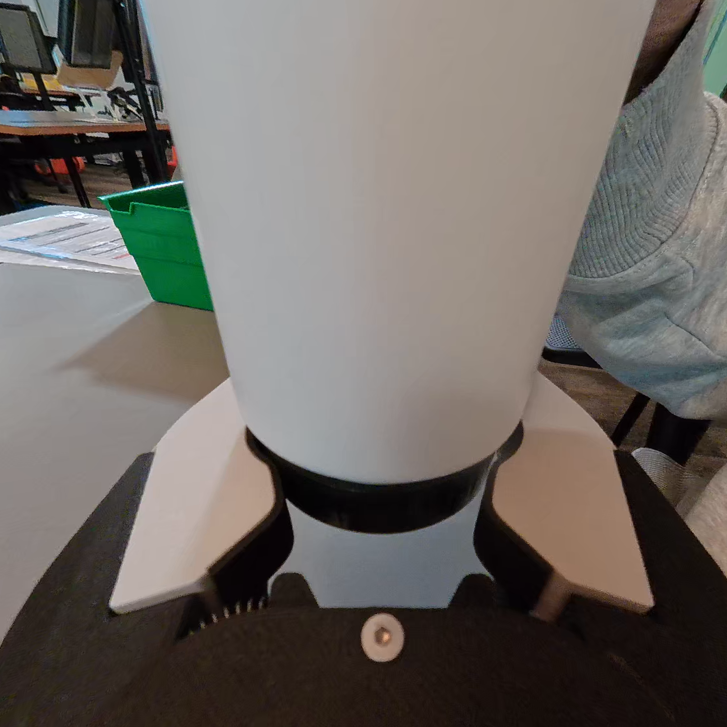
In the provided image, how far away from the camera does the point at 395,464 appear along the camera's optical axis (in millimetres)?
73

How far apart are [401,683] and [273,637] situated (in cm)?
1.8

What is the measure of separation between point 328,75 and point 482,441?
66 millimetres

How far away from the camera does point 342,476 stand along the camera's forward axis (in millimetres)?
76

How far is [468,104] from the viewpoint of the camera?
1.82 inches

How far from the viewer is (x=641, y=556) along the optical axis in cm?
5.8

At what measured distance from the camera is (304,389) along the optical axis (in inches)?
2.69

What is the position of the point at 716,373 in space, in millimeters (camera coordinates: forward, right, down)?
(219, 230, 8)

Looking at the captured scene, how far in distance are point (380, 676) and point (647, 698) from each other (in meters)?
0.033

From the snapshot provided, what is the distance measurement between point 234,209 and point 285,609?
61 millimetres

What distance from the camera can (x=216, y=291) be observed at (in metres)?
0.072

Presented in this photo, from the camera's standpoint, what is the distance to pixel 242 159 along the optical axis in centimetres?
5.4

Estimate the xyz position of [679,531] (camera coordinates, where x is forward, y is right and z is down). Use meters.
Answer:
(0.061, 0.059, 0.032)

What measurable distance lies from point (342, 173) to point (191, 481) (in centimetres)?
6.8

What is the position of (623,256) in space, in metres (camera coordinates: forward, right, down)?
(0.169, 0.125, -0.050)

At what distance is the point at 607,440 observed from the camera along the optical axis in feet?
0.275

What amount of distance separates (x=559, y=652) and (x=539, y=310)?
0.053 metres

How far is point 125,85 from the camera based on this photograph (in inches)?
111.26
